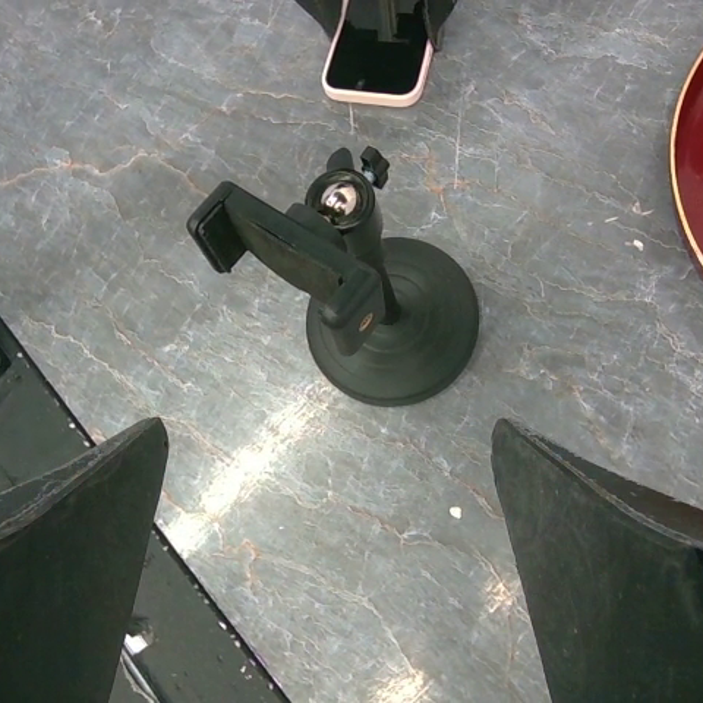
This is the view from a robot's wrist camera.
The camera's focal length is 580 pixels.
the phone at (378, 62) along-axis offset from the jaw tips ... 34.9 centimeters.
the stand at (378, 292) left/right from fingers ... 1.7 centimeters to the right.
the phone at (378, 62) L/R of the fingertips ... Right.
